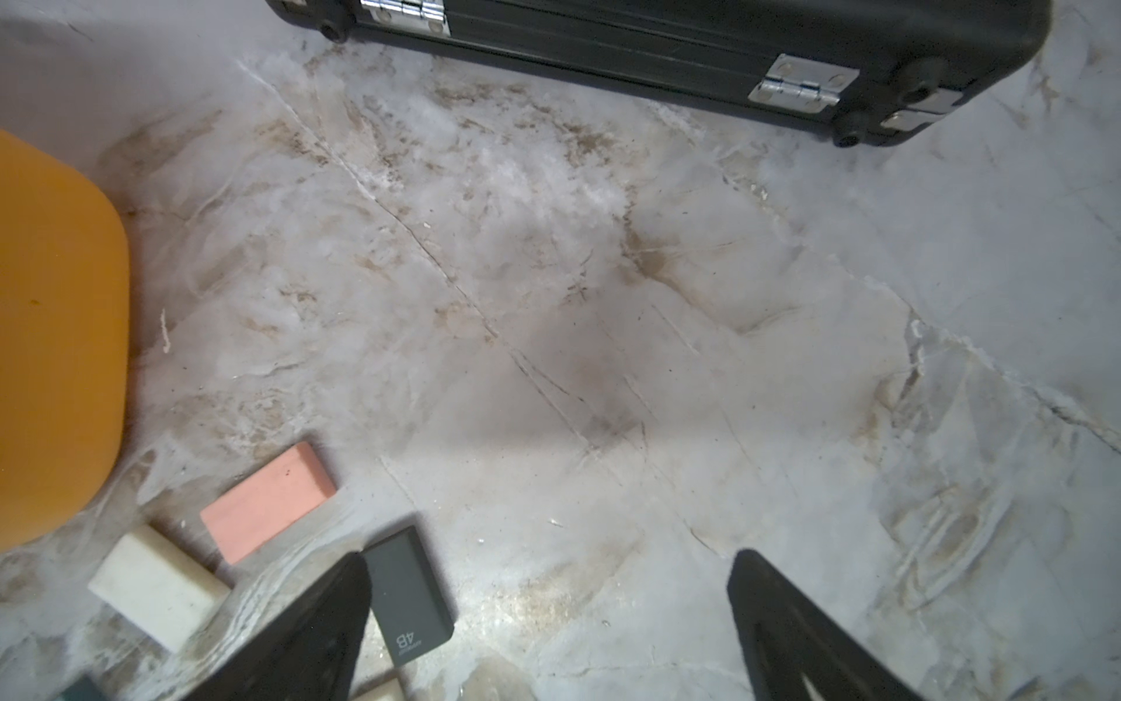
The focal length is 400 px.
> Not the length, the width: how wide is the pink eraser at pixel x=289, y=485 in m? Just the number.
0.024
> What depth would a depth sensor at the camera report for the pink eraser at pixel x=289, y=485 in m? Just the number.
0.160
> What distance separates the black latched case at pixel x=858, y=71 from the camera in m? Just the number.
0.150
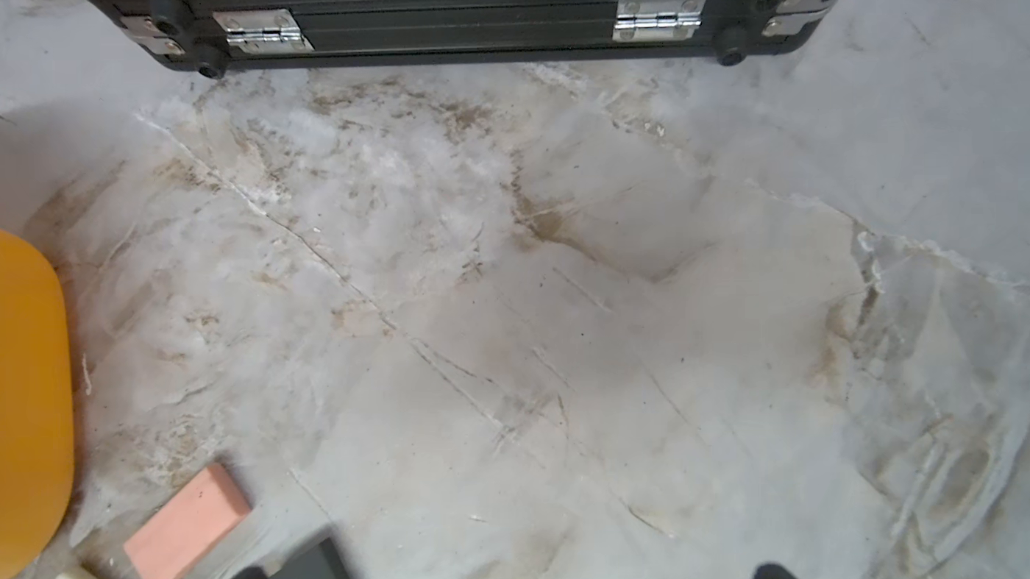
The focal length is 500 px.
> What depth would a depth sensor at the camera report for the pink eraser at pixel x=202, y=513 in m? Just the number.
0.201
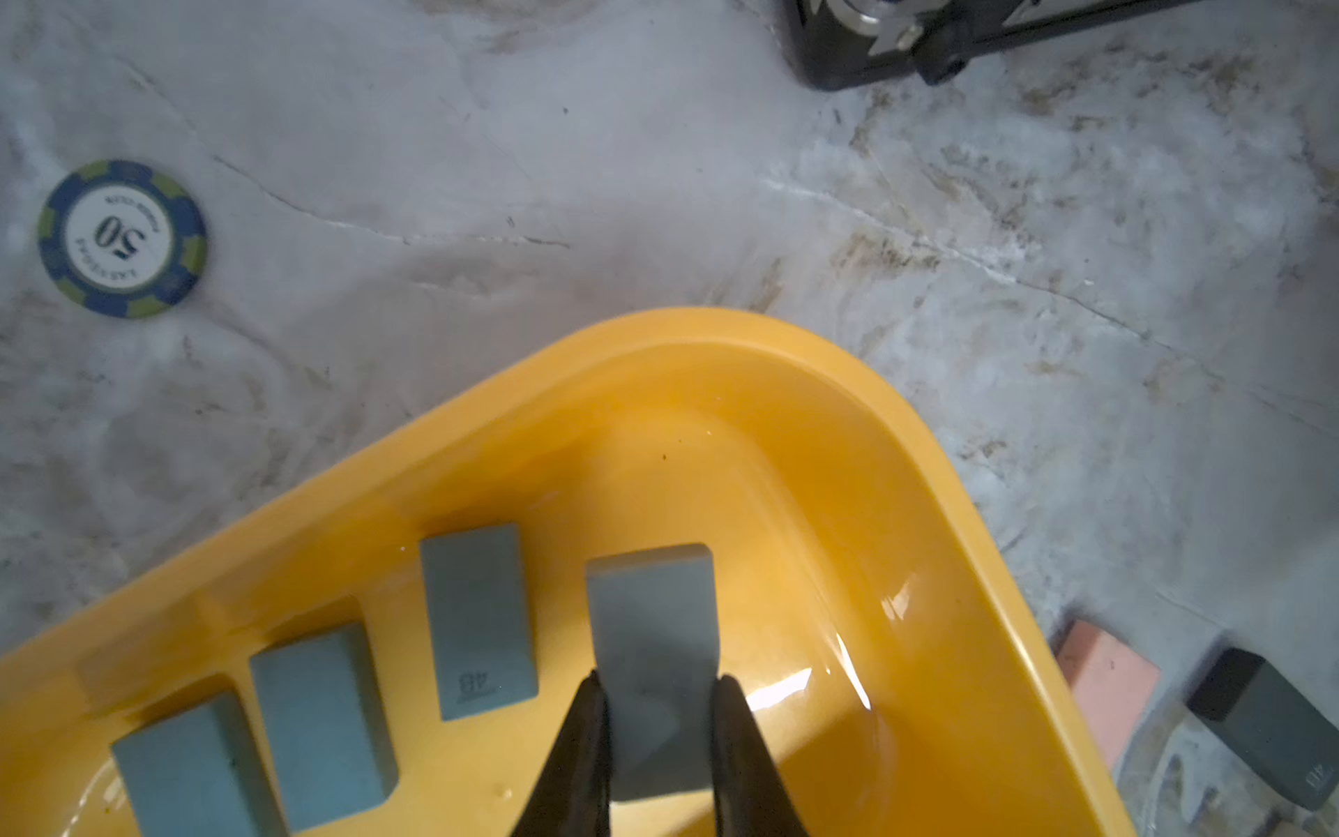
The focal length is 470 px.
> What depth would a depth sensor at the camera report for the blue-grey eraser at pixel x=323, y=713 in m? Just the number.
0.119
